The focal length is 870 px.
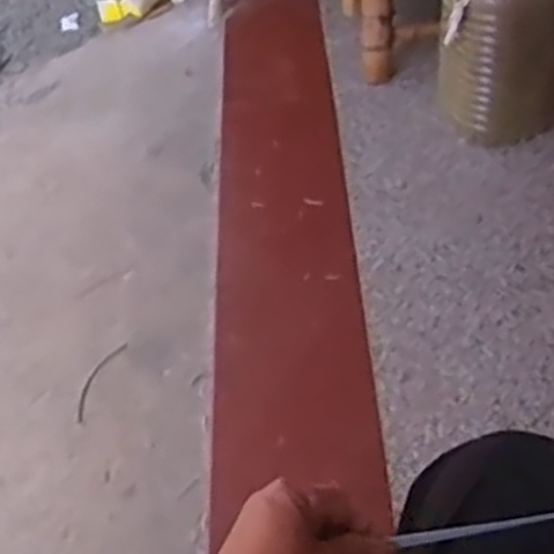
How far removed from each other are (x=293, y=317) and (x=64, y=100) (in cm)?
81.8

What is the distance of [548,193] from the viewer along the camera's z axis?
4.370ft

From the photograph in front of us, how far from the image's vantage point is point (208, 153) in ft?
4.939

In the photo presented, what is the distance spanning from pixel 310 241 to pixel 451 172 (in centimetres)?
27.6

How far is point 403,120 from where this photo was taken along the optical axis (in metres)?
1.506

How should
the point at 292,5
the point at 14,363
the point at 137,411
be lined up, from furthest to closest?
the point at 292,5 → the point at 14,363 → the point at 137,411

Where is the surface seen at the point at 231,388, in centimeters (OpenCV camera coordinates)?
(-5.7, 14.2, 116.3)

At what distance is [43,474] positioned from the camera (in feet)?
3.764

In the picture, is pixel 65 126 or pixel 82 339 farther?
pixel 65 126

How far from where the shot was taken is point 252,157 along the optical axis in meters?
1.471

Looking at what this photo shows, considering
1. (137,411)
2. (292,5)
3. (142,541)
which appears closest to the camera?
(142,541)

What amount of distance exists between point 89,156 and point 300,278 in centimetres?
54.2

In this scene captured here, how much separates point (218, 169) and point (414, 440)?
0.607 m

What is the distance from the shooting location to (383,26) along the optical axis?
1.488m

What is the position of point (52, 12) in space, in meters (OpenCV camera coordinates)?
(-0.532, -0.628, 2.037)

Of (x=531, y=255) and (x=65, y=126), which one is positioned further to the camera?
(x=65, y=126)

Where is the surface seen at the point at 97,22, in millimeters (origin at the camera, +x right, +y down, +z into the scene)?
(-413, -585, 1973)

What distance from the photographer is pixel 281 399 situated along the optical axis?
111.8 centimetres

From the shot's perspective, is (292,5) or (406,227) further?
(292,5)

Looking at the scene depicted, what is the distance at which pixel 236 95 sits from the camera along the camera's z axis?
5.146 ft

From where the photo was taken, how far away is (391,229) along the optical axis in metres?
1.321

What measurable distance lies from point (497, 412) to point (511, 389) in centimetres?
4.1

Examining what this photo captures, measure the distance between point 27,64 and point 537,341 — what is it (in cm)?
130.2
